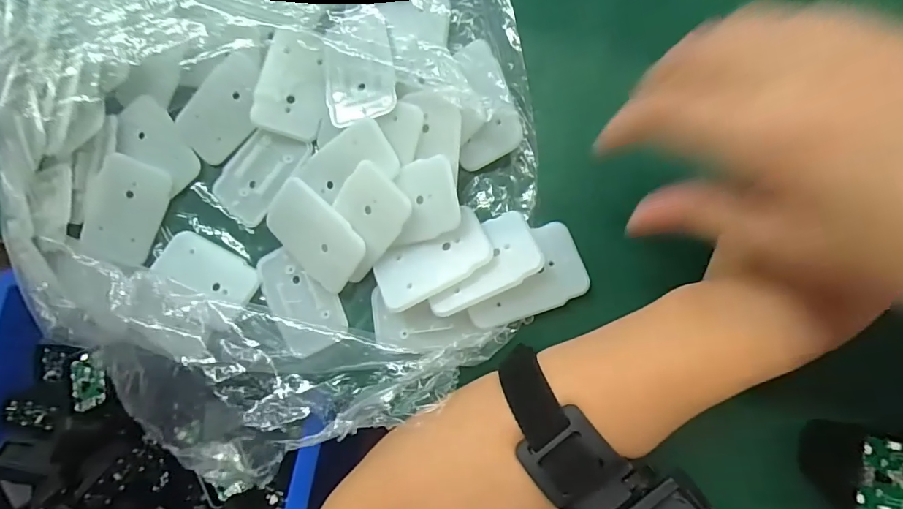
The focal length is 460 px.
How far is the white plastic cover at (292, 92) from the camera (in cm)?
28.4
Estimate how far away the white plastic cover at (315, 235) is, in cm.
27.7
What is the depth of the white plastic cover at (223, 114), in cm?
29.6
